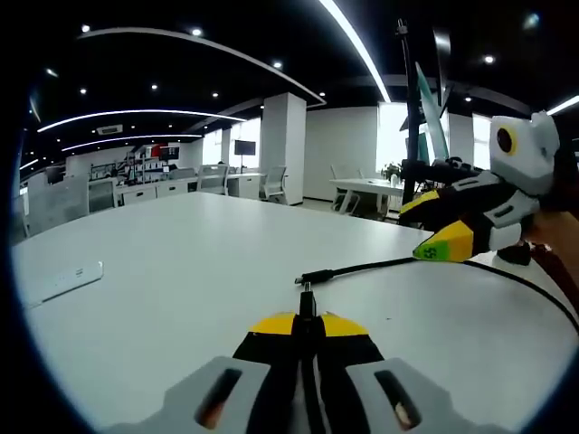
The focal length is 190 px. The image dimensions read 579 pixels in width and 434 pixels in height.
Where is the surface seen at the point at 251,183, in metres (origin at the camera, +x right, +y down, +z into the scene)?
(-0.772, -0.550, 2.639)

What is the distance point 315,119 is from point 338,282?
5032mm

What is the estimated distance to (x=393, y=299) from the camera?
13.9 cm

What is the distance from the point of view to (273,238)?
0.271 meters

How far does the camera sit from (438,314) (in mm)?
113

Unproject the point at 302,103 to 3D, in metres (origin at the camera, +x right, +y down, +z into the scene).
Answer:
(-0.047, -2.684, 3.720)

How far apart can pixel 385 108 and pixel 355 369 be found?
15.639 feet

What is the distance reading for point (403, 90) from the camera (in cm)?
285.4

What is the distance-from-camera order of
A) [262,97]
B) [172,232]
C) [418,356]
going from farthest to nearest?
[262,97] > [172,232] > [418,356]

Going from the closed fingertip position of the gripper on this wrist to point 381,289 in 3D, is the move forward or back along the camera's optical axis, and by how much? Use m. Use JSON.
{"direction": "forward", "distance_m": 0.030}

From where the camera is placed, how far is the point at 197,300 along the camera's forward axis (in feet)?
0.415

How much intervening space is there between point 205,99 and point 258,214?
473.4 cm

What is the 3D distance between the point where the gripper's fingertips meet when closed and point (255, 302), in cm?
3.9

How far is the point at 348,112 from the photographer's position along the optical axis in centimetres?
397.1

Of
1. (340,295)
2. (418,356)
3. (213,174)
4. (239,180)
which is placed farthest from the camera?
(239,180)

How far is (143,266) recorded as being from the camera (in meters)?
0.156

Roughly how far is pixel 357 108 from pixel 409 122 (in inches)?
169.04

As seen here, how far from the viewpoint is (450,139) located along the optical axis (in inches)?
111.78

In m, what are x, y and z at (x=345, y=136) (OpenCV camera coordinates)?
(0.964, -2.031, 4.163)

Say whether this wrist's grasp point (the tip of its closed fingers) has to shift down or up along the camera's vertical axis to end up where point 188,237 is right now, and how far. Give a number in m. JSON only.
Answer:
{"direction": "up", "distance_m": 0.027}

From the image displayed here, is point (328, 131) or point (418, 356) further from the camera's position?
point (328, 131)

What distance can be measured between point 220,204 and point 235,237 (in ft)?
0.904

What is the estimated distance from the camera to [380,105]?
3575mm

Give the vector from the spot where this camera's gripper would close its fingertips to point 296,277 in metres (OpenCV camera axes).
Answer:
(-0.005, 0.001, 0.051)

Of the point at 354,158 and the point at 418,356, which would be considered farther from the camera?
the point at 354,158

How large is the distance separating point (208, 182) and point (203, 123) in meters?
4.280
